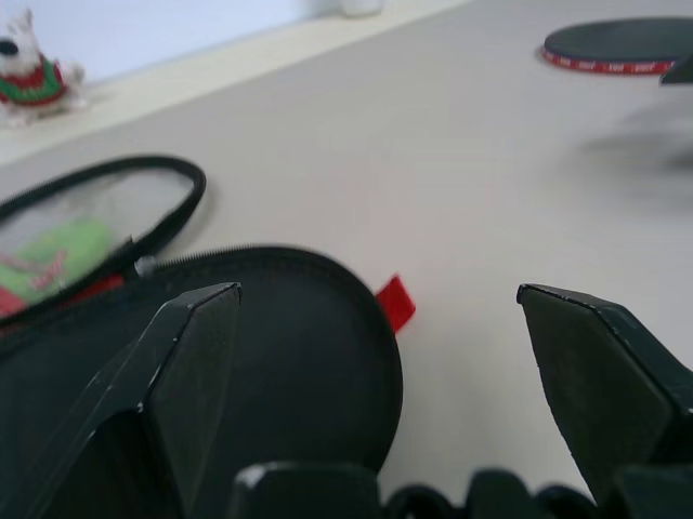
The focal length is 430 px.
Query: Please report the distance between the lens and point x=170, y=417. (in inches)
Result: 2.5 inches or so.
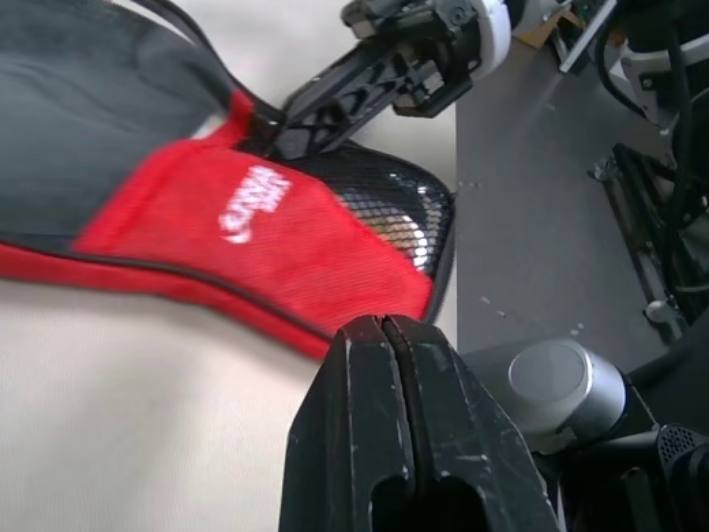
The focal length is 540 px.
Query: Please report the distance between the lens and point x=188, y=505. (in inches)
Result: 6.2 inches or so.
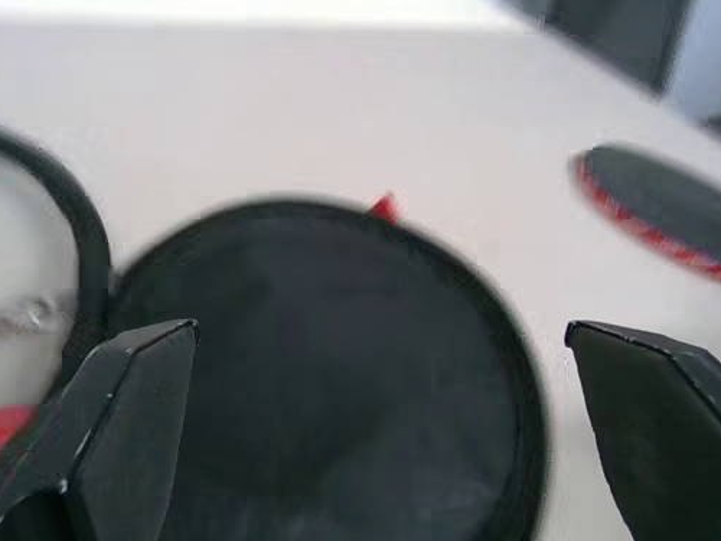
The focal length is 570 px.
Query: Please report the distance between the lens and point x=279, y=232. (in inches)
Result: 10.3 inches or so.
